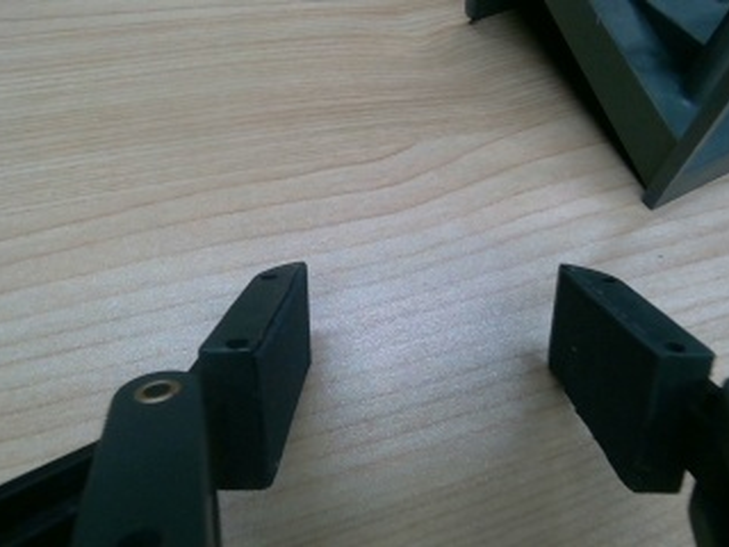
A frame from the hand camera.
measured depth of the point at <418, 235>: 12.8 centimeters
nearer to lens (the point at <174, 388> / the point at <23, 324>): the point at <174, 388>
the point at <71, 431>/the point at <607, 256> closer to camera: the point at <71, 431>
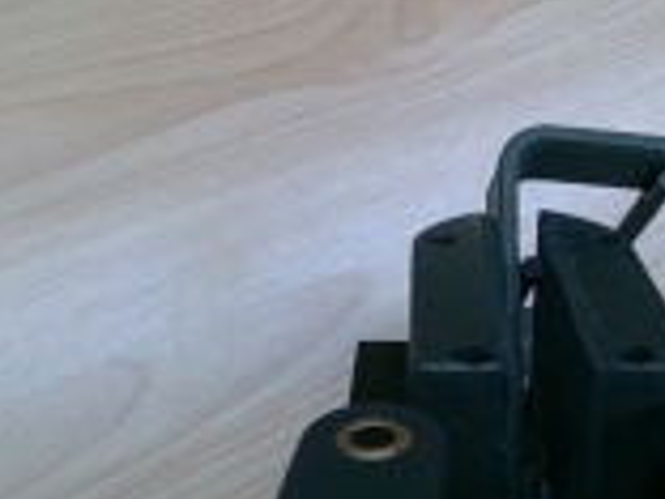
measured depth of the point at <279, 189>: 21.1 centimeters
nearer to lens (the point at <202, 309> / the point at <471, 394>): the point at <471, 394>
